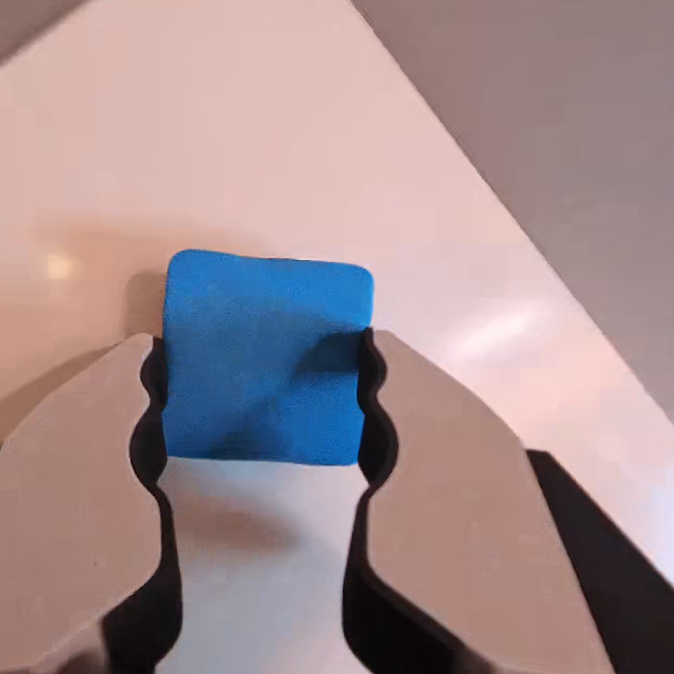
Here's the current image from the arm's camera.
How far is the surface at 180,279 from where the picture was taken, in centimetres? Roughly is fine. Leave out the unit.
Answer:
13
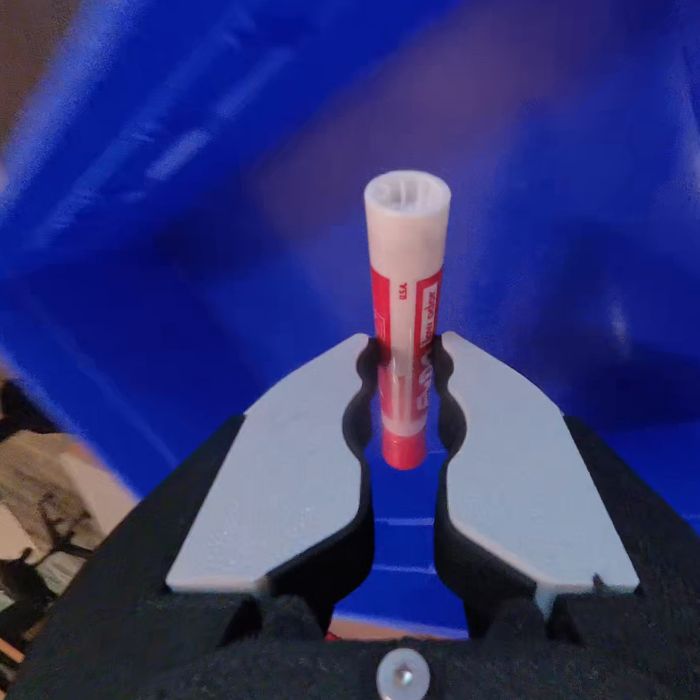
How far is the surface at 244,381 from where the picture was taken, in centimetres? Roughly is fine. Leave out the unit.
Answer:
31
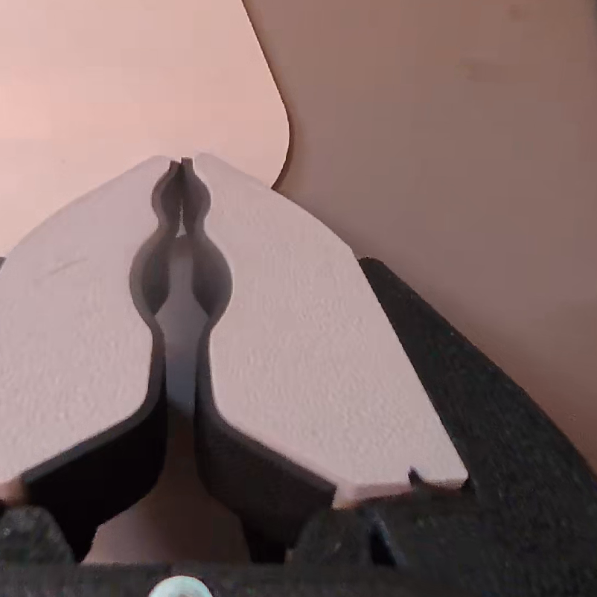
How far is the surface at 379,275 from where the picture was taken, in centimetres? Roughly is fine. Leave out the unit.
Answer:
10
